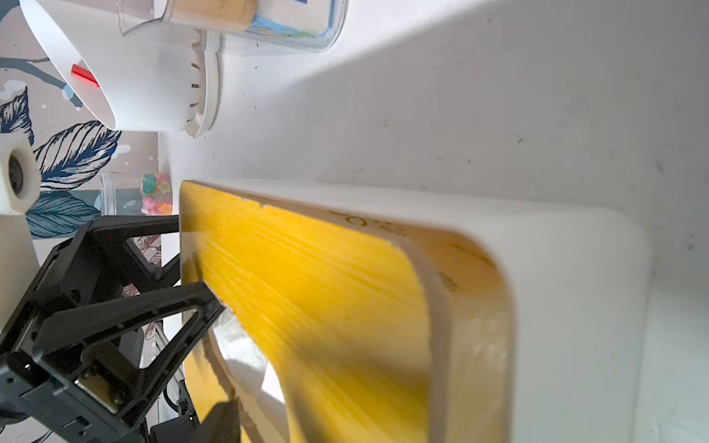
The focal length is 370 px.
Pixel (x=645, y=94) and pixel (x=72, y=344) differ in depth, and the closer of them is pixel (x=645, y=94).
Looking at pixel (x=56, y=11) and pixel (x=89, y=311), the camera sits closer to pixel (x=89, y=311).
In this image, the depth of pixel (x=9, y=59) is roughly 548 mm.
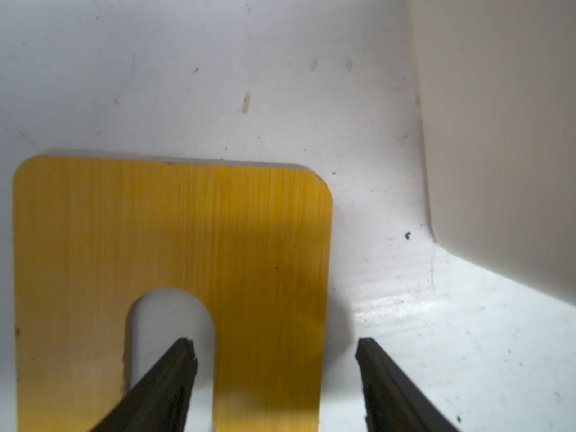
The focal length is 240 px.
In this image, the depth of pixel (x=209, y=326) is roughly 102 mm.
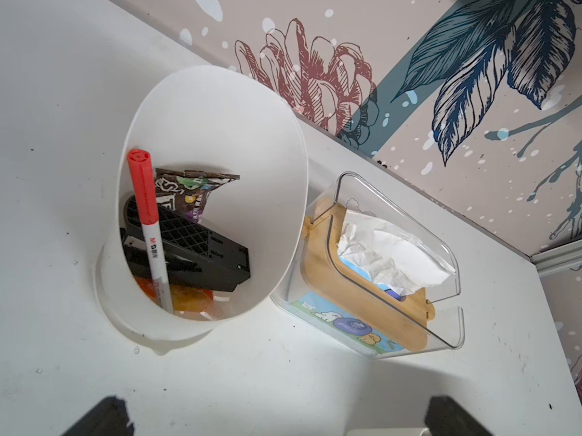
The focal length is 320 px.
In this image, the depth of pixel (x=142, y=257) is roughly 238 mm.
